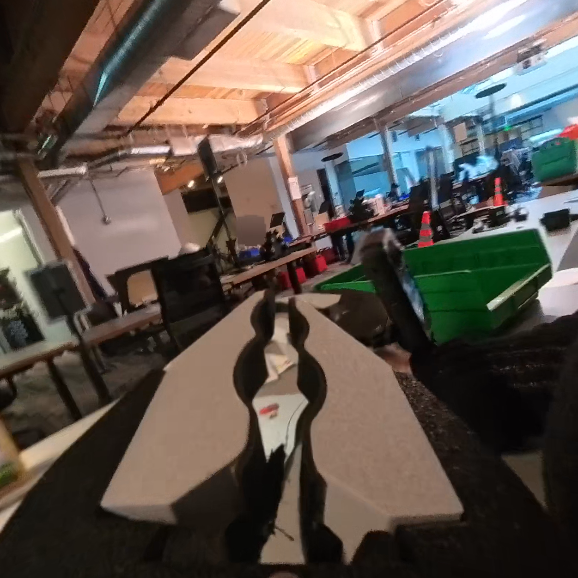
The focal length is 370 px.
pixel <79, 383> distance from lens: 4.06 meters.
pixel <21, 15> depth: 3.35 meters.
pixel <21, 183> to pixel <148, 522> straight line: 5.71 meters.
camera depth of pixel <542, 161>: 3.61 meters.
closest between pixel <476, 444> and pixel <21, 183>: Pixel <476, 444>.
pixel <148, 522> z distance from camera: 0.06 meters.
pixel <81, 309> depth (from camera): 2.02 meters.
